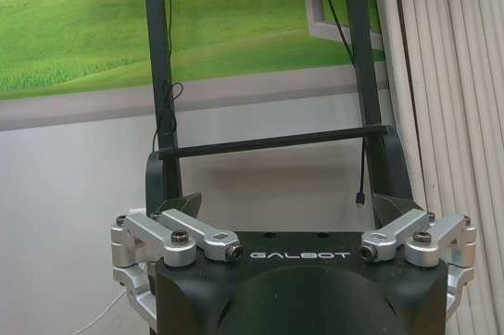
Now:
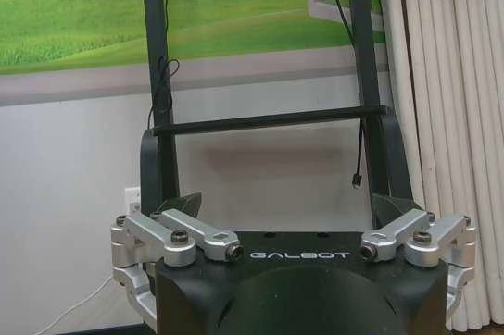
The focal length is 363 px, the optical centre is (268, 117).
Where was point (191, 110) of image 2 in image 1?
[195, 133]
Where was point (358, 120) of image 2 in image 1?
[360, 139]
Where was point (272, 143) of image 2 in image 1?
[275, 162]
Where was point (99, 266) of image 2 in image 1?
[104, 289]
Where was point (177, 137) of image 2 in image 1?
[181, 160]
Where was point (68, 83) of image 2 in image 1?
[73, 106]
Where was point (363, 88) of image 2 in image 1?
[364, 106]
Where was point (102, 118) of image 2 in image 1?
[106, 140]
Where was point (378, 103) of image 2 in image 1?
[379, 121]
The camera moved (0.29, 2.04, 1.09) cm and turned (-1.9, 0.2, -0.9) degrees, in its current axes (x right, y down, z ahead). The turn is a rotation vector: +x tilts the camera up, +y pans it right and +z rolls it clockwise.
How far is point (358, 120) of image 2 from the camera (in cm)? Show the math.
In image 1: (360, 139)
Lens distortion: small
Corrected for the turn = (360, 139) rotated by (1.9, -0.2, 0.9) degrees = (358, 128)
Shift in y = 128 - 120 = 8 px, too small to triangulate
Depth by eye: about 104.0 cm
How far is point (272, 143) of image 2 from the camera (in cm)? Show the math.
In image 1: (275, 162)
Lens distortion: small
Corrected for the turn = (275, 162) rotated by (1.9, -0.2, 0.9) degrees = (273, 150)
Shift in y = 150 - 143 = 7 px, too small to triangulate
Depth by eye: about 102.4 cm
